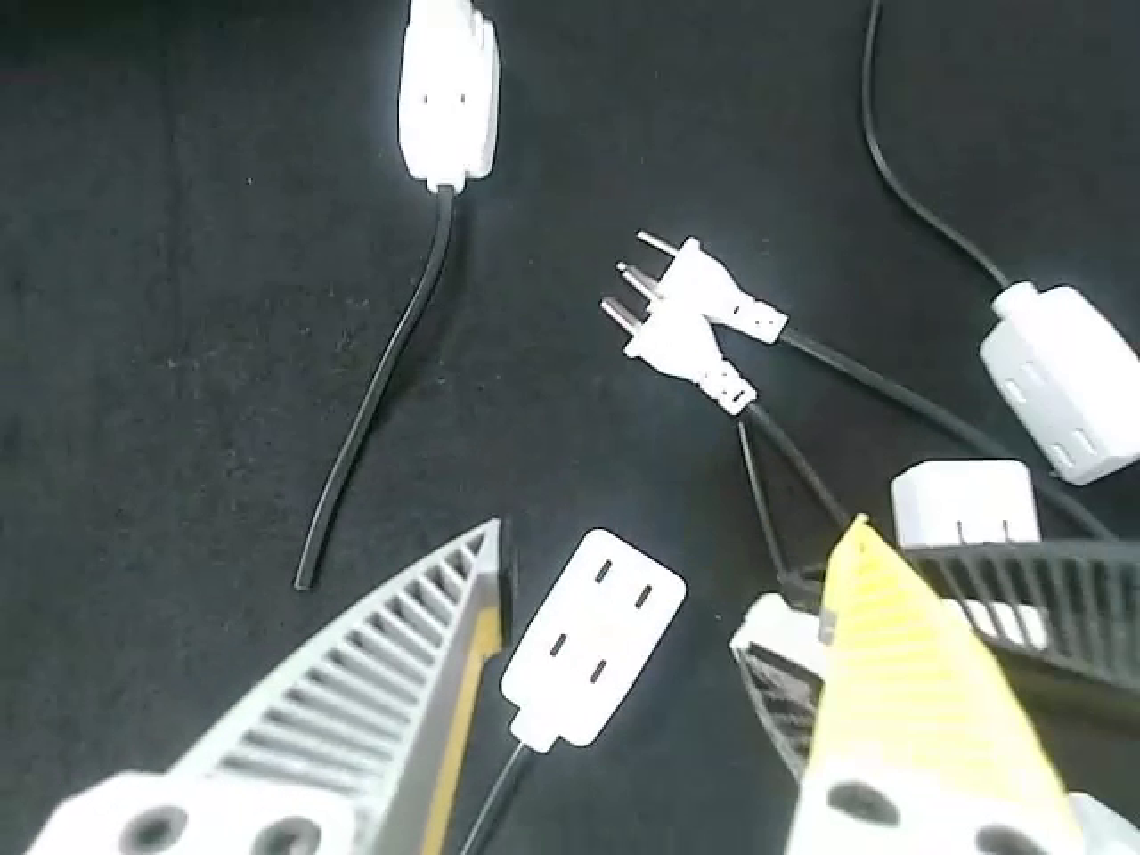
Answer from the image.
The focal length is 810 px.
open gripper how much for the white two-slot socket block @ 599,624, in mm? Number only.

31

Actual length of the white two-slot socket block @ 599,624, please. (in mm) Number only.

58

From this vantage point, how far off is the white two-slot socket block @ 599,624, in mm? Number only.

215

